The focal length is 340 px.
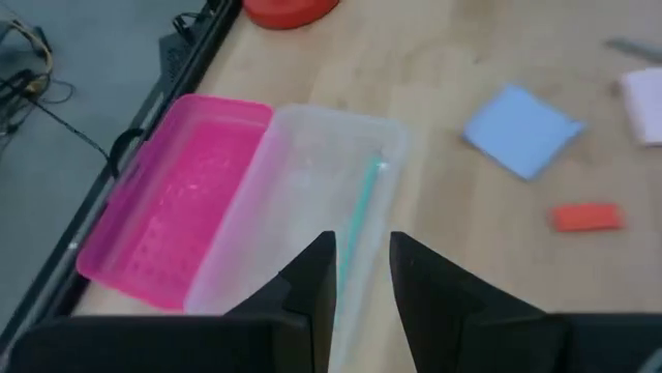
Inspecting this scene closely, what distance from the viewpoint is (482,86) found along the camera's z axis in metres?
0.342

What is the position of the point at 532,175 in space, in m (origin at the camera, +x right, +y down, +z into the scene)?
(0.172, -0.012, 0.288)

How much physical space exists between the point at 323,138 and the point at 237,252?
14.0 centimetres

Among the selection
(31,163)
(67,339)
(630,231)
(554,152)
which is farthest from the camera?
(31,163)

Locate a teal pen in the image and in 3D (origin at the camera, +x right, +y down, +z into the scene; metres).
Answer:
(356, 211), at (0.021, 0.020, 0.306)

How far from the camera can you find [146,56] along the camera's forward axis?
1913 mm

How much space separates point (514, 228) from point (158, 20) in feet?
7.915

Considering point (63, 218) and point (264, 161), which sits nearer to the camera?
point (264, 161)

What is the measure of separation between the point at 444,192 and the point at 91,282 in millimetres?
358

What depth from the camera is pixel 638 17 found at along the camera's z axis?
1.115ft

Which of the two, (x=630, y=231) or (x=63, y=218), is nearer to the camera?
(x=630, y=231)

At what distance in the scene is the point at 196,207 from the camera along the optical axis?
343 mm

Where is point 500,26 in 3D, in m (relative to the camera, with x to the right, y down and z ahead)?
(0.187, -0.183, 0.373)

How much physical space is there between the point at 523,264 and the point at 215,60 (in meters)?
0.428

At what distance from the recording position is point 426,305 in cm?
7.6

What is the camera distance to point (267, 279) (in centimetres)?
29.5

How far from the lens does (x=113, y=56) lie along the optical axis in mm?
1982

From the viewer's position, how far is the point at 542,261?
10.20 inches
